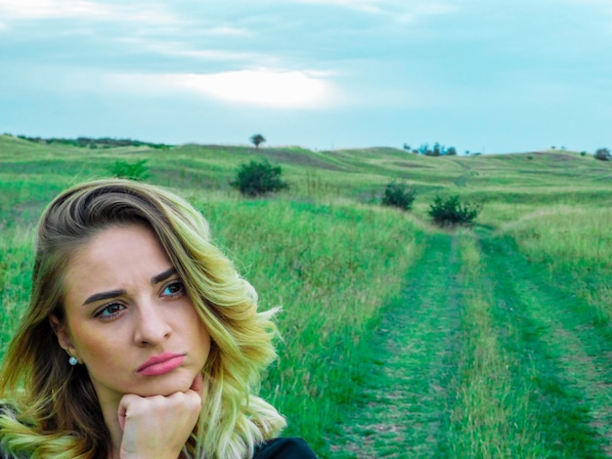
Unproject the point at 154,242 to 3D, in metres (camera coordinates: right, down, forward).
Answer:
(-0.40, 0.04, 1.81)

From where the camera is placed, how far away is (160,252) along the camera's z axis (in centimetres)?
182

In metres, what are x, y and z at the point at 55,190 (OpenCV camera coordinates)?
(-7.61, -1.17, 20.52)

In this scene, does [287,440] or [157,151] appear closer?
[287,440]

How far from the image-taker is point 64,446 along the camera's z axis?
76.2 inches

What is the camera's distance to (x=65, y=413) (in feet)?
6.61

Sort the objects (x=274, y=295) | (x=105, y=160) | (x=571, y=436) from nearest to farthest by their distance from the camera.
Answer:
(x=571, y=436), (x=274, y=295), (x=105, y=160)

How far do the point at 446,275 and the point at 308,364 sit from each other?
7969mm

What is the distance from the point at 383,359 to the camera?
760 cm

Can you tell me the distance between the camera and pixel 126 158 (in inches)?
1567

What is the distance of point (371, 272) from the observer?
11.7 metres

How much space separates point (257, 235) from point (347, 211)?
8.53 metres

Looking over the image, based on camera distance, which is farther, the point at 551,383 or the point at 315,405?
the point at 551,383

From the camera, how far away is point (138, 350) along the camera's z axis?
5.66 feet

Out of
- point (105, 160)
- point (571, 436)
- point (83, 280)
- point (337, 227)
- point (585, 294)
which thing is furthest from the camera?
point (105, 160)

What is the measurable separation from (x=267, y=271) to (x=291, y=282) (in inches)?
17.3

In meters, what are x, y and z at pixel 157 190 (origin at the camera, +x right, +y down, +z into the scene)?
(-0.42, -0.11, 1.92)

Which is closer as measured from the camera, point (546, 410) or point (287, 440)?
point (287, 440)

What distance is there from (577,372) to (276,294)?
3.40 meters

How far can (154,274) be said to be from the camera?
176 cm

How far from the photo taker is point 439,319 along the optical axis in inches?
383

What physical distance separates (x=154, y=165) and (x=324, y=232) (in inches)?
1018

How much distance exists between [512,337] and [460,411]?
10.7 feet
